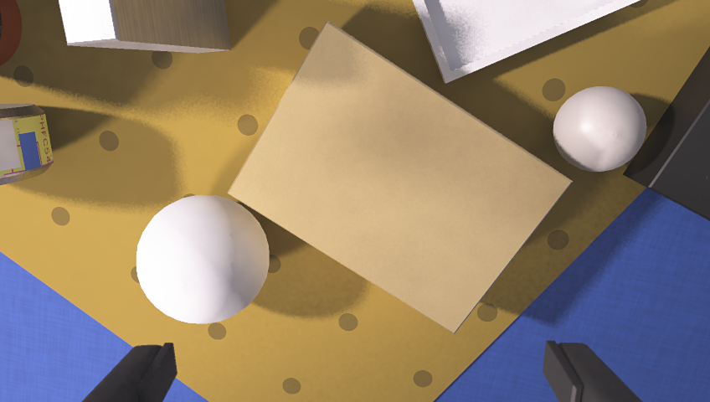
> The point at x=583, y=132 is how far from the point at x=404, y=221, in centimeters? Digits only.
9
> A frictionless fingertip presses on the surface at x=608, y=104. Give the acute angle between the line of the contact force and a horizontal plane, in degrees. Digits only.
49
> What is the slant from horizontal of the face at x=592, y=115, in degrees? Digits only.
37
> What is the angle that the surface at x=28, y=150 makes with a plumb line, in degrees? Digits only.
4
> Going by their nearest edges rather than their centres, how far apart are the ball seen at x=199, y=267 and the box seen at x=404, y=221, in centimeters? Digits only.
1
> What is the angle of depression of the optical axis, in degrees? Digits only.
75
